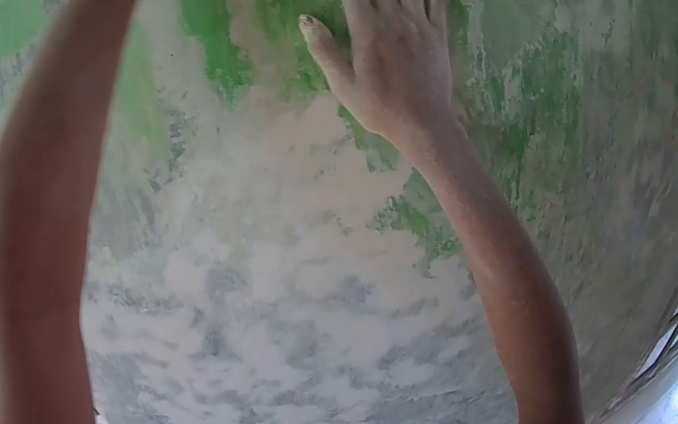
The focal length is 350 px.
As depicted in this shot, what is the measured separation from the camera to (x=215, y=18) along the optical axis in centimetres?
22.3

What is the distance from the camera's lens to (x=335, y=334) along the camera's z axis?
374 millimetres

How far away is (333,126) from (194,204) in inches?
5.36

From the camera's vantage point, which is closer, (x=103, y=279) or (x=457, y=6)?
(x=457, y=6)

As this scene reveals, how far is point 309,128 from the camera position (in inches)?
10.77

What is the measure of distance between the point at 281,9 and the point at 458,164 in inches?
6.81

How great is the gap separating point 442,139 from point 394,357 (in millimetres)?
282

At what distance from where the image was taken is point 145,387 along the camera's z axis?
391mm

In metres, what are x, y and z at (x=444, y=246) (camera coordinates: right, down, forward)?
(0.108, 0.035, 0.344)

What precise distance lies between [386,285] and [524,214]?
170 millimetres

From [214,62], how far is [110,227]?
0.186 metres

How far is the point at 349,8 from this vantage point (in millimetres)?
219

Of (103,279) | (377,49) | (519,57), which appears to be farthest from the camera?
(103,279)

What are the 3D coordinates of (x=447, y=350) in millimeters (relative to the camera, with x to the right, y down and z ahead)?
(148, 179, 419)

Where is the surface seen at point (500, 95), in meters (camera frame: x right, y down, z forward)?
(0.154, -0.100, 0.287)

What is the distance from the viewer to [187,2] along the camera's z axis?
0.699 feet

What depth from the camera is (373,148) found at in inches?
11.45

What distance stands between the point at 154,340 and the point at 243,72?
316 mm

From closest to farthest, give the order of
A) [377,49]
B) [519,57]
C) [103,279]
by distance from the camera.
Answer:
[377,49], [519,57], [103,279]

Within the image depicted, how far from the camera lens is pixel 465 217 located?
0.244m

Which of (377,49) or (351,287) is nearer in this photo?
(377,49)

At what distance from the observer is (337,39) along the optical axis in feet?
0.811

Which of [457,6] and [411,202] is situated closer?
[457,6]
